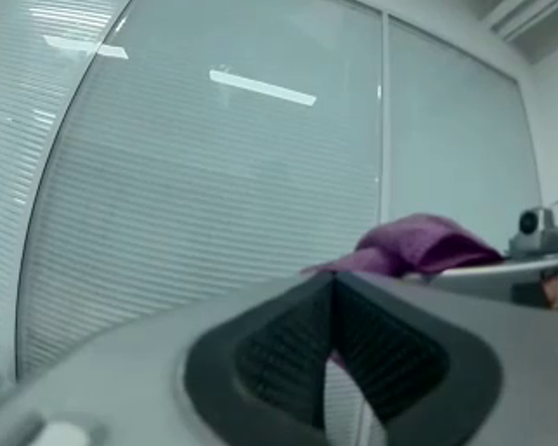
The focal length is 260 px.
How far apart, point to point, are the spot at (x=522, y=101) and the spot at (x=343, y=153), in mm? Roughly 1416 millimeters.
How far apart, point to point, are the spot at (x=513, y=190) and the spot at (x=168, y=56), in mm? Roughly 1700 millimeters.
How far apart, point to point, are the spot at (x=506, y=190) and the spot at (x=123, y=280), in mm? Roughly 1636 millimeters.
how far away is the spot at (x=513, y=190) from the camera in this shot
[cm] Its depth is about 104.5 centimeters.
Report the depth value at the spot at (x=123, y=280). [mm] Maybe 739 millimeters.
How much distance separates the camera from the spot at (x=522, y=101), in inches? 43.8 inches or so.
